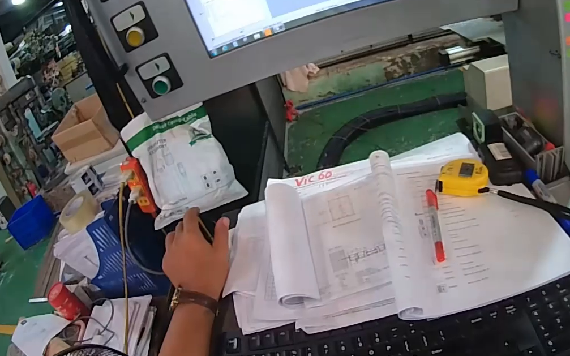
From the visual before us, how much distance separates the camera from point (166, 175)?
0.742 meters

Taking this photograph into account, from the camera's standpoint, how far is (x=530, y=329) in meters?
0.259

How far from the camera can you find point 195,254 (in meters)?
0.462

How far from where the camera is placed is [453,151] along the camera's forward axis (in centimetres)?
55.2

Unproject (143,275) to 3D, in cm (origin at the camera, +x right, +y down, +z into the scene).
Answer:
(-46.6, 31.0, 102.3)

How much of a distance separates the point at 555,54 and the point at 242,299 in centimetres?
55.9

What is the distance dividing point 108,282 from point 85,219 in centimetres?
26.3

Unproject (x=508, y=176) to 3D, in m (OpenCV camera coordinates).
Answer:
(0.319, 0.002, 0.430)

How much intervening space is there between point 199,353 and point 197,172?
1.484 feet

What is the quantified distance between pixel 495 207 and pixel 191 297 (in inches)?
16.90

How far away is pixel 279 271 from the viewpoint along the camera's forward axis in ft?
1.384

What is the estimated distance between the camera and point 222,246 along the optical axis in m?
0.512

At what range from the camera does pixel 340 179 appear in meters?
0.577

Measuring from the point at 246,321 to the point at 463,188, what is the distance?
338 millimetres

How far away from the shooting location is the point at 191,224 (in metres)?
0.502

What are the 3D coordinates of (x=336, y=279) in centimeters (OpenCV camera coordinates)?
(5.9, 12.2, 40.6)

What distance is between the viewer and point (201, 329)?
1.307 ft

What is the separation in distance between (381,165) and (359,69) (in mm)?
3409
